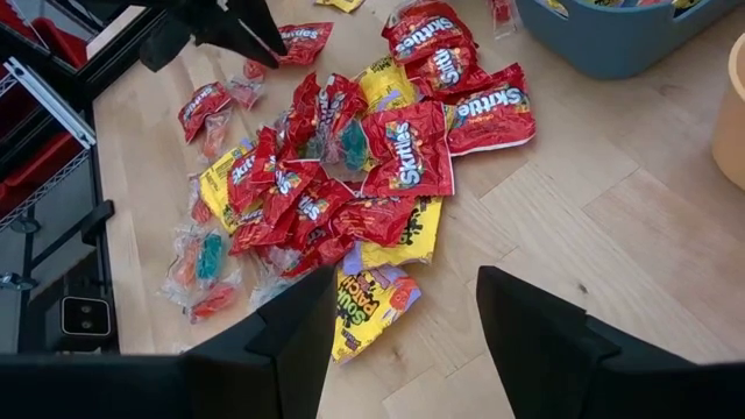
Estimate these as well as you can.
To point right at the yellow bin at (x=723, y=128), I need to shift 178 mm to the right and 28 mm up.
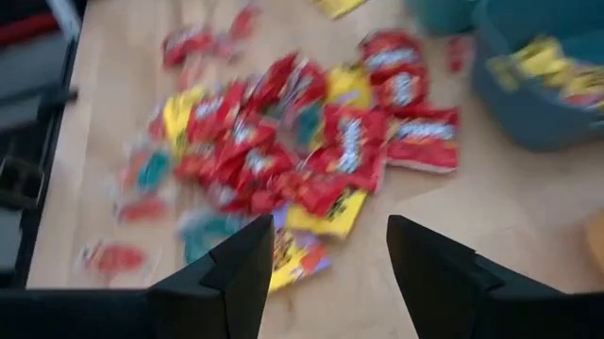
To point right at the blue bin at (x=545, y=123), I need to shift 179 mm to the right and 8 mm up.
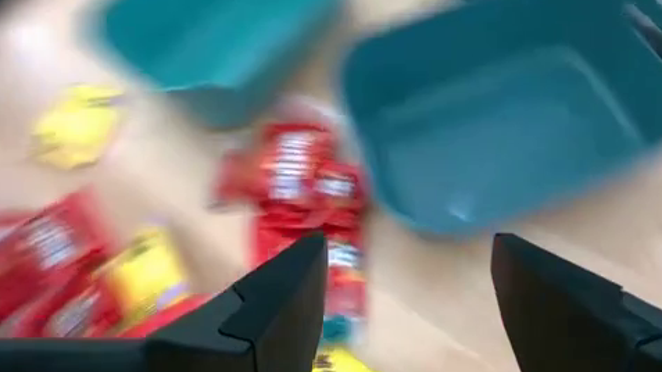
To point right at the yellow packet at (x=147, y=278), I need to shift 170 mm to the left and 129 mm down.
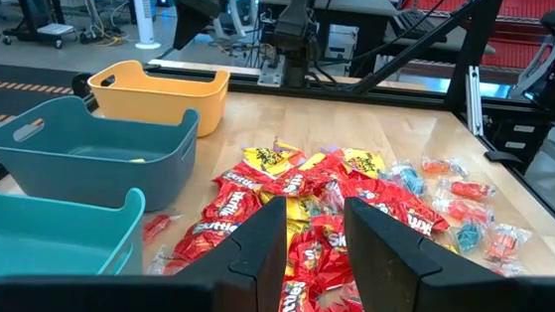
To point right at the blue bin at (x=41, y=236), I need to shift 258 mm to the left and 128 mm down.
